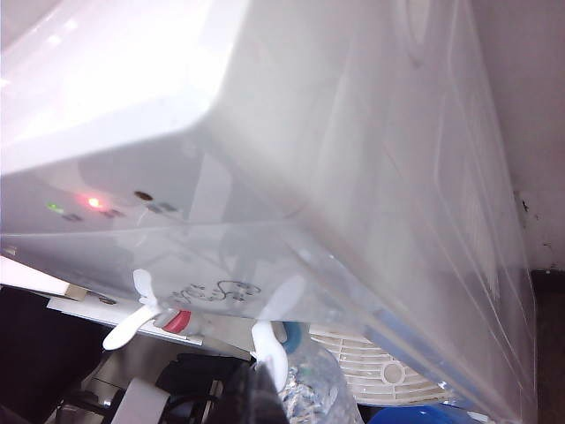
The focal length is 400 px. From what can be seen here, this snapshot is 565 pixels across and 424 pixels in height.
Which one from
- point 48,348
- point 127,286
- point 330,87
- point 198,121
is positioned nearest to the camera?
point 198,121

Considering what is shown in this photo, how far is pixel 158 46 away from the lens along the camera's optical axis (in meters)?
0.094

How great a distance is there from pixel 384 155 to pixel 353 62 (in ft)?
0.125

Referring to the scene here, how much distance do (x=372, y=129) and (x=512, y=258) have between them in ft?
1.552

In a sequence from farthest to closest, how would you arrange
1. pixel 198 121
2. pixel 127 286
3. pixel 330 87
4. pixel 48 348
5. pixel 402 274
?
pixel 48 348
pixel 127 286
pixel 402 274
pixel 330 87
pixel 198 121

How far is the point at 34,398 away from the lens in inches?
36.12

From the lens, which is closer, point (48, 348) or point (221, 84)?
point (221, 84)

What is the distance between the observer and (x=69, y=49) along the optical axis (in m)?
0.129

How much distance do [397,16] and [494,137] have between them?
28.7cm

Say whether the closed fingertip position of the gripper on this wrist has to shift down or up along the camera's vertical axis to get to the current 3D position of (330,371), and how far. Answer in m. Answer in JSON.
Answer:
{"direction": "down", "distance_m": 0.074}

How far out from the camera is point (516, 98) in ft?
1.404

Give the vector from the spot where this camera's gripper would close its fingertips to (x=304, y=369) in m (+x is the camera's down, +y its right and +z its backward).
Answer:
(0.069, 0.020, -0.173)

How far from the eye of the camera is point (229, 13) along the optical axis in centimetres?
8.8

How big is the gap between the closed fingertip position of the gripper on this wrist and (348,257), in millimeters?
51

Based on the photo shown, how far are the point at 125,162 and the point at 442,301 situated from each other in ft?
0.621

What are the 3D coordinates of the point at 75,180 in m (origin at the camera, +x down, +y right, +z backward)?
(-0.009, -0.061, -0.115)

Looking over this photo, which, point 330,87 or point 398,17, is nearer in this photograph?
point 330,87

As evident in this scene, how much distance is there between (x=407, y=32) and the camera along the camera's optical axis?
18.5 cm

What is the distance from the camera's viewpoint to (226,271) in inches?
6.30

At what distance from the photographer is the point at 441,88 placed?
237mm

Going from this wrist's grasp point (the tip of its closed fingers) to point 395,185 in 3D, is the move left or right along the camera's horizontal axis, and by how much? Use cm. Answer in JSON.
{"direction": "right", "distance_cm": 5.3}

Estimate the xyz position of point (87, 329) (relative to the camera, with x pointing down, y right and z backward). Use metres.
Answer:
(0.298, -0.501, -1.012)

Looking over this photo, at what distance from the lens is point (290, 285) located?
0.158 m

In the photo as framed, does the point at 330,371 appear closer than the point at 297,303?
No

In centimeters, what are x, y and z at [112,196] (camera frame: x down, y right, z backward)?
(-0.4, -5.2, -12.0)

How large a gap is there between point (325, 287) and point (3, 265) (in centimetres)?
59.1

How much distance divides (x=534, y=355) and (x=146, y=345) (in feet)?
3.905
